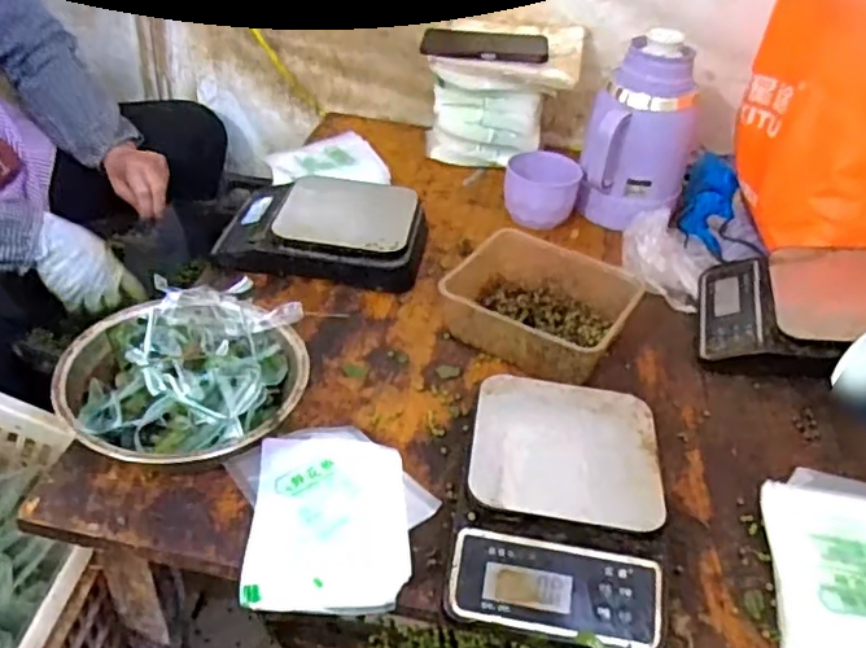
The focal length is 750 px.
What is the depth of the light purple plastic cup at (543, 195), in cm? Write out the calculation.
Edge pixels: (543, 150), (543, 230)
Real span: about 10.1 cm
Span in pixels = 230 - 150 = 80 px
Depth = focal length * real span / span in pixels = 750 * 10.1 / 80 = 94.7 cm
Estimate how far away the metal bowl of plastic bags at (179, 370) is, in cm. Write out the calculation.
Edge pixels: (54, 370), (310, 370)
Real span: about 21.3 cm
Span in pixels = 310 - 54 = 256 px
Depth = focal length * real span / span in pixels = 750 * 21.3 / 256 = 62.4 cm
